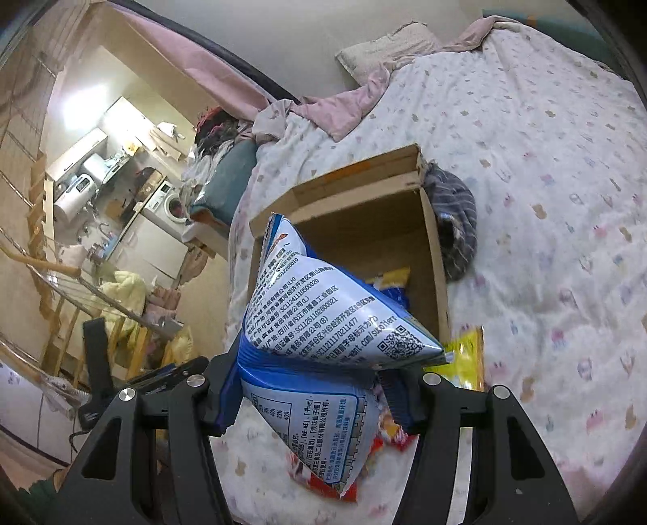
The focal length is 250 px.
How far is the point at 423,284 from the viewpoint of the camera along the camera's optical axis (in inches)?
12.81

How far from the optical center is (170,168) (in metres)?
2.580

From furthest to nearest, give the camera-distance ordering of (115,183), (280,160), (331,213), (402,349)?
(115,183), (280,160), (331,213), (402,349)

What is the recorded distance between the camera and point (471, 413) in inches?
2.35

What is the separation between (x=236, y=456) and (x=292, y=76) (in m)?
1.806

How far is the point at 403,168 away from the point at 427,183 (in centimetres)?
7.7

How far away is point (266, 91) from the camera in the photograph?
98.0 cm

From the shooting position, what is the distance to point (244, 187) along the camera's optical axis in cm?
76.3

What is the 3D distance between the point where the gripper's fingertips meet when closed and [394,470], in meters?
0.233

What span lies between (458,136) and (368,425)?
1.863ft

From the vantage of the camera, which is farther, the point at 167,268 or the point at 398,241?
the point at 167,268

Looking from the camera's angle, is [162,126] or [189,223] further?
[162,126]

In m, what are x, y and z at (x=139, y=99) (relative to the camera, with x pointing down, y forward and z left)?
(-2.138, 2.005, 2.197)

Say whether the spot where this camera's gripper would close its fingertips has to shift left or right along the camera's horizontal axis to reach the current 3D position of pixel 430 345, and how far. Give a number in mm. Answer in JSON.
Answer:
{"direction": "right", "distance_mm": 34}

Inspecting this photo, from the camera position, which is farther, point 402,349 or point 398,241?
point 398,241

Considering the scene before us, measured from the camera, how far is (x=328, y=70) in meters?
1.204

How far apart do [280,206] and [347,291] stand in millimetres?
439

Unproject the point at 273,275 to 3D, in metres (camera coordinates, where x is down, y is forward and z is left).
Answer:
(0.003, 0.093, 0.015)

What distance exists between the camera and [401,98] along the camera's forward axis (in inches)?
24.79

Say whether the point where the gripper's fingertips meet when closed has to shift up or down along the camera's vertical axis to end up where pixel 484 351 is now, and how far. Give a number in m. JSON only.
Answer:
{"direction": "down", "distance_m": 0.061}

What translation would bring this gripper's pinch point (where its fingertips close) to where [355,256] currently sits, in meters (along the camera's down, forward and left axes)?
(-0.057, 0.280, -0.068)

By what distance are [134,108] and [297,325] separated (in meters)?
3.647

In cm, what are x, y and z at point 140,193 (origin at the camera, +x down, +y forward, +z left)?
(-90.0, 236.9, 206.5)

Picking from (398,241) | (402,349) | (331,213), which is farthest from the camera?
(398,241)

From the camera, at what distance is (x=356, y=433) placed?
0.083 m

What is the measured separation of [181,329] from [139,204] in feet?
5.703

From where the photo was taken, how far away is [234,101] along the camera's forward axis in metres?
0.893
